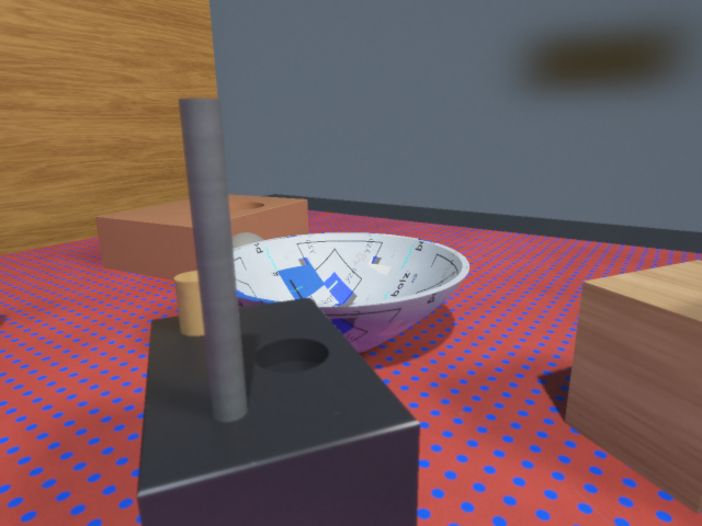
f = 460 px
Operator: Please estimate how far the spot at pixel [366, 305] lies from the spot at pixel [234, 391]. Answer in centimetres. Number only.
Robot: 10.2
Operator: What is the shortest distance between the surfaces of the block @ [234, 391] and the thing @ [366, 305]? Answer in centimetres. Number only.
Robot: 1.9
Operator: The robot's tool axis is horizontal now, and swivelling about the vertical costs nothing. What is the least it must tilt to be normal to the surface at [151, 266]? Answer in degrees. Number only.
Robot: 0
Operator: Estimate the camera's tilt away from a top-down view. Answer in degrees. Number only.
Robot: 74
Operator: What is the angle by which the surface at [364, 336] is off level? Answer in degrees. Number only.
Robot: 43
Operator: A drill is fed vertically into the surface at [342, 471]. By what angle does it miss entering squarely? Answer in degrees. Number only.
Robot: 90
